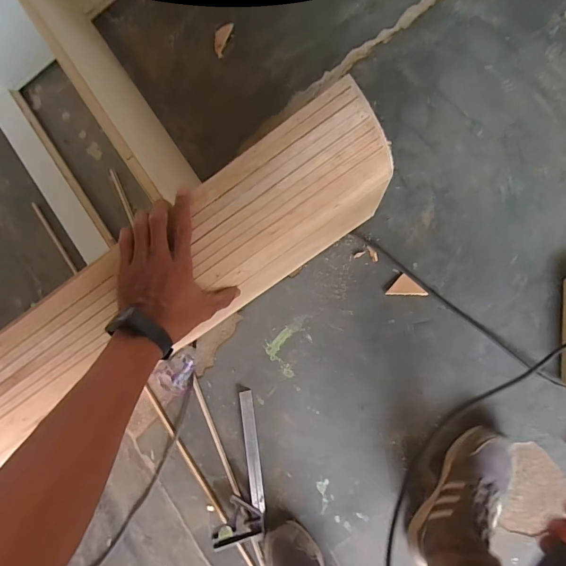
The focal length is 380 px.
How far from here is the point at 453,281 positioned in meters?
0.735

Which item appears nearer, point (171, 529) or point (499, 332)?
point (499, 332)

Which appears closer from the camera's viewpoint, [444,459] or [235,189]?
[235,189]

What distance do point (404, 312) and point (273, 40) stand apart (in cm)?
62.7

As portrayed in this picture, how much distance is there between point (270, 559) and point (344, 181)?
0.747 meters

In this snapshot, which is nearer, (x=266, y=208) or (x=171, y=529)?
(x=266, y=208)

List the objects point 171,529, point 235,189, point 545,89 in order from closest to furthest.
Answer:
point 235,189 → point 545,89 → point 171,529

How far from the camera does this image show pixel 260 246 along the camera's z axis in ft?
1.475

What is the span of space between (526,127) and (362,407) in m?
0.621

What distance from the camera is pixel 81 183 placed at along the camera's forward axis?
847 millimetres

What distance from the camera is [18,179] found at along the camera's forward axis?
871mm

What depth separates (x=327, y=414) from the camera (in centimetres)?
77.4

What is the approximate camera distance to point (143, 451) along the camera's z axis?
821mm

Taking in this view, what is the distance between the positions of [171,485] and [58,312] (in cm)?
55.0

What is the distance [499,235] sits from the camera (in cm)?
72.0

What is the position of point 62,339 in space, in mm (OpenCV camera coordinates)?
(-263, 67, 449)

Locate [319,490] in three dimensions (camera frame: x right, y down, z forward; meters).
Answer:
(0.075, 0.423, 0.769)

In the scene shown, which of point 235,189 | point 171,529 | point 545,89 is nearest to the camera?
point 235,189

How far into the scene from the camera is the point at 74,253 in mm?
834

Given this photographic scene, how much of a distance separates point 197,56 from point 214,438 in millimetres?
825

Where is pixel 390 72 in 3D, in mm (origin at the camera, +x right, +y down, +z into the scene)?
(217, -422, 756)

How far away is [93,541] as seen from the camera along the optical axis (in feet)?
2.753

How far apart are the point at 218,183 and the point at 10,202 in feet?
2.466
